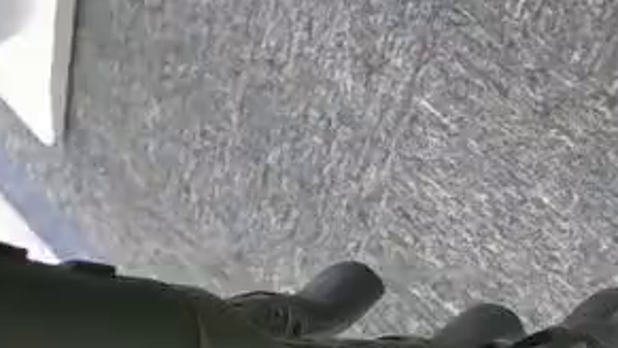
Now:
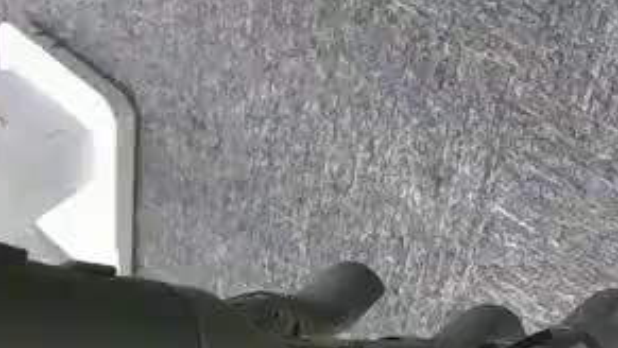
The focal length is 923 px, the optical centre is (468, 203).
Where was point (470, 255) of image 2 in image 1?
[393, 145]
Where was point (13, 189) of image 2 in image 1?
out of view
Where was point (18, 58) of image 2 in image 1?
out of view
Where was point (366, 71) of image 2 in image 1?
out of view
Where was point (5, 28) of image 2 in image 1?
out of view
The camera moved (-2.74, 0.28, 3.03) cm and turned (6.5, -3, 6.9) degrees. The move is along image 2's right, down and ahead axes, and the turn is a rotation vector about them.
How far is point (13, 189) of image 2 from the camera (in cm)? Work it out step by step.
In image 1: out of view, so can't triangulate
Estimated depth: about 112.9 cm
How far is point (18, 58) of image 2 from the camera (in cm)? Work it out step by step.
In image 1: out of view, so can't triangulate
Estimated depth: about 126.2 cm
